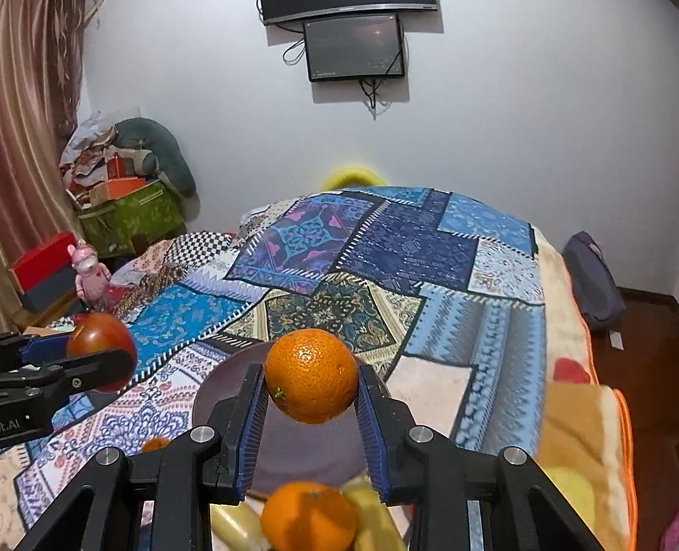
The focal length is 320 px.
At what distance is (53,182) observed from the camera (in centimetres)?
113.5

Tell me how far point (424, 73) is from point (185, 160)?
1.269 metres

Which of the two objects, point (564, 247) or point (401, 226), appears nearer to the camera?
point (401, 226)

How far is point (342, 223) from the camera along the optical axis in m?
0.600

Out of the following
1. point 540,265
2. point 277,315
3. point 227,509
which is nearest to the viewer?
point 227,509

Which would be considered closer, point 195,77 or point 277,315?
point 277,315

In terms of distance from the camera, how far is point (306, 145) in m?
1.372

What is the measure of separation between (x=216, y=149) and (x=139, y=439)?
1513mm

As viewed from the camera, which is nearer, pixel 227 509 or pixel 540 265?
pixel 227 509

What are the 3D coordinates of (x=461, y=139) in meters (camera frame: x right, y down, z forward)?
(0.529, -0.581, 1.206)

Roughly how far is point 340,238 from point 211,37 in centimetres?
138.6

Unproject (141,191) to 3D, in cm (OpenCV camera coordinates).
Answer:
(-96.8, -44.1, 132.9)

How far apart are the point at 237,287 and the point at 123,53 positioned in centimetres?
184.1

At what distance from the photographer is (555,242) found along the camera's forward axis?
1.311 meters

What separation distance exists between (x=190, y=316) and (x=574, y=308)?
680mm

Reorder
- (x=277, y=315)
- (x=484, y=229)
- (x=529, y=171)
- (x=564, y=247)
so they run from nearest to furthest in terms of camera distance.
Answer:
1. (x=277, y=315)
2. (x=484, y=229)
3. (x=529, y=171)
4. (x=564, y=247)

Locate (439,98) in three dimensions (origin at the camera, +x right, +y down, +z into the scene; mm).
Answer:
(428, -740, 1138)

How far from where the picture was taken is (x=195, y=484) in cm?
5.4

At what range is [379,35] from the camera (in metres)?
0.989

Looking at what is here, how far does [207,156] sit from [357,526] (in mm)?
1681

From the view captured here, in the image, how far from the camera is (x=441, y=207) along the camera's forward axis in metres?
0.638

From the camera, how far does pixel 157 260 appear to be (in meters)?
0.982

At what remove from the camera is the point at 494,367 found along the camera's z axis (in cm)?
31.8
